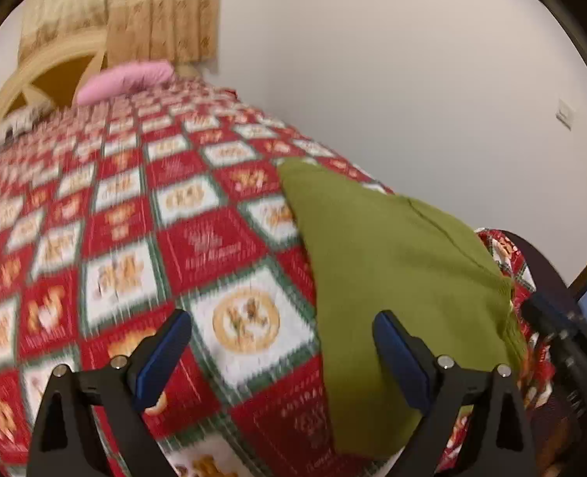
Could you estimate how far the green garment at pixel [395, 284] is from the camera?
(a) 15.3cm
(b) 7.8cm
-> a
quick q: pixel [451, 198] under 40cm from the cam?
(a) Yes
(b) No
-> b
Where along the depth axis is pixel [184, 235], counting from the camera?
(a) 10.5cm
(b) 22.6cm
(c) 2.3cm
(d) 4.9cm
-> b
